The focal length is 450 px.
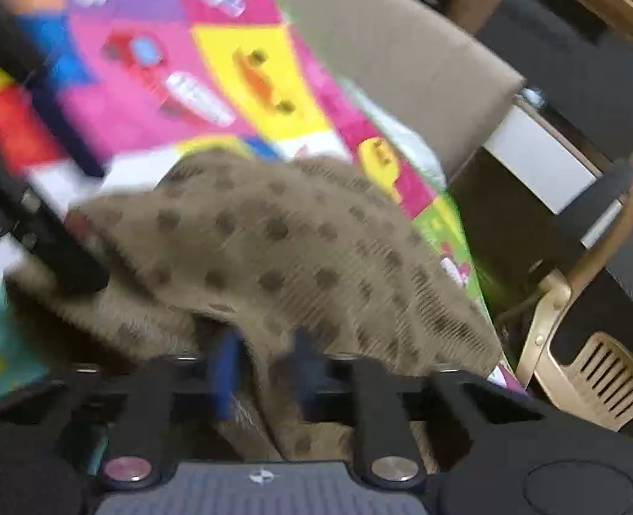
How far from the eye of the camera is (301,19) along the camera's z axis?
4.340 ft

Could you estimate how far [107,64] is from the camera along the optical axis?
1.183 ft

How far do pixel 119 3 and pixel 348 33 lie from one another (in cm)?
99.6

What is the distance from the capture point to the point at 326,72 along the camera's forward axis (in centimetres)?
71.1

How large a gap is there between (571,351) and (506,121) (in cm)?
64.8

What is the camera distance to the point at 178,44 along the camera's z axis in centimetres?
47.0

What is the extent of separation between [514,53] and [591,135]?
15.12 inches

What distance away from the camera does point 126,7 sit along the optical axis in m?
0.403

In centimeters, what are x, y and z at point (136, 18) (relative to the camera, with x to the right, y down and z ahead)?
(-19.1, -26.2, 41.9)

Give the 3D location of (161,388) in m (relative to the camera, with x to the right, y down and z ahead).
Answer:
(-0.028, 0.025, 0.079)

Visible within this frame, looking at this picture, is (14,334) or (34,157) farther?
(34,157)

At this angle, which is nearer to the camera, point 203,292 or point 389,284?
point 203,292

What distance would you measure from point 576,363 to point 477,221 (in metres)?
0.748

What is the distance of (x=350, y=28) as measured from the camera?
4.083 ft

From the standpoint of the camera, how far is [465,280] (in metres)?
0.790

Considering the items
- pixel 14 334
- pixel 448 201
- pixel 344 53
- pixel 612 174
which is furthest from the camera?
pixel 344 53

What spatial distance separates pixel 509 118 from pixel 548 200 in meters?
0.243

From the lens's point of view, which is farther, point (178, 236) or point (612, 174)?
point (612, 174)

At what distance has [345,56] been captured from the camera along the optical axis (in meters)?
1.259

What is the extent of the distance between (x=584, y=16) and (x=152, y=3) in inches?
59.21

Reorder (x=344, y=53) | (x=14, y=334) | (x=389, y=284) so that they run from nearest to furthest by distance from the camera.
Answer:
1. (x=14, y=334)
2. (x=389, y=284)
3. (x=344, y=53)

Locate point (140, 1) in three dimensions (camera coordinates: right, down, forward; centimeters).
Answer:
(-19.2, -28.8, 42.3)

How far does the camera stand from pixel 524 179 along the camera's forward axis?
1.118 meters
